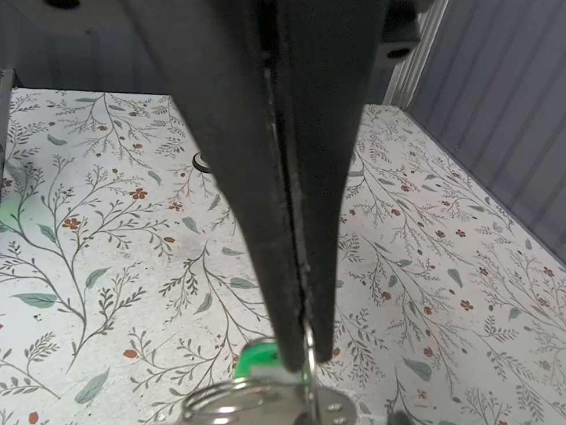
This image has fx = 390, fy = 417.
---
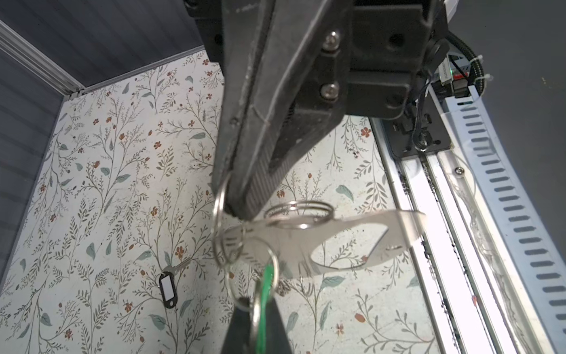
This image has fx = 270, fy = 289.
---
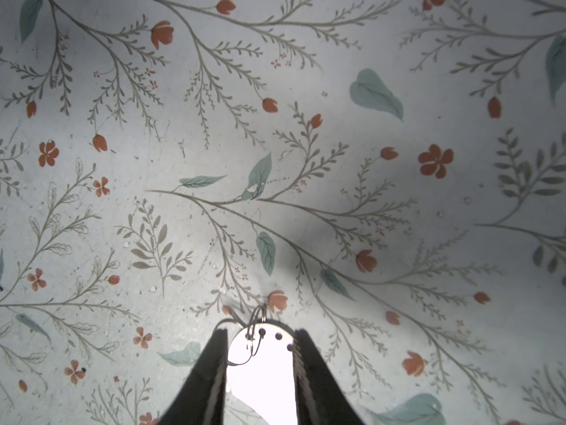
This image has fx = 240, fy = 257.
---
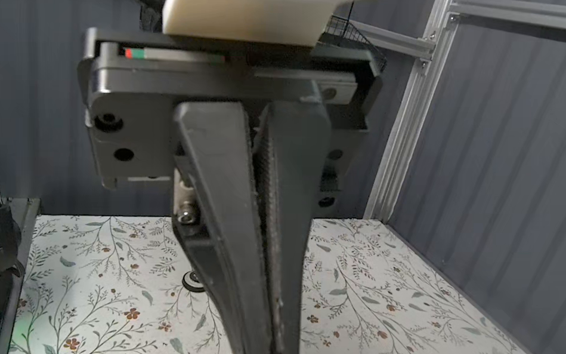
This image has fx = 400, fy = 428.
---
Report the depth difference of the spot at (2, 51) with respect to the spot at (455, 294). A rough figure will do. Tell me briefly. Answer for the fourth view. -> Roughly -123mm.
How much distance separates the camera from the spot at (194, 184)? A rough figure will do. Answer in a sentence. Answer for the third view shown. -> Its depth is about 139mm.
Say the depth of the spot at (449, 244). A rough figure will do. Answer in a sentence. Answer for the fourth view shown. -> It's about 835mm away.
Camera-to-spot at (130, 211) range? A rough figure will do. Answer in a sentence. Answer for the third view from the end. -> The spot at (130, 211) sits about 468mm away.
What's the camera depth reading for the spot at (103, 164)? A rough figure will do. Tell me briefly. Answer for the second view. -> Somewhere near 529mm.
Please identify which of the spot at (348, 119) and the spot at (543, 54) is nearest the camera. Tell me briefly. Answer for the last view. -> The spot at (348, 119).
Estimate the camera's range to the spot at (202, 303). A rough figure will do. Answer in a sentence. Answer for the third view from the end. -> It's 380mm away.
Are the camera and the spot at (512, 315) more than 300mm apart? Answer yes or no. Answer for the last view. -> Yes
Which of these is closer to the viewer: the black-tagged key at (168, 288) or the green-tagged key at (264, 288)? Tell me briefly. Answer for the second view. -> the green-tagged key
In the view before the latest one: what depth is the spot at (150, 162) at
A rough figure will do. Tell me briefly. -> Roughly 140mm from the viewpoint.
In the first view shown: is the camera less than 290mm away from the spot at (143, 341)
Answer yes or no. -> No
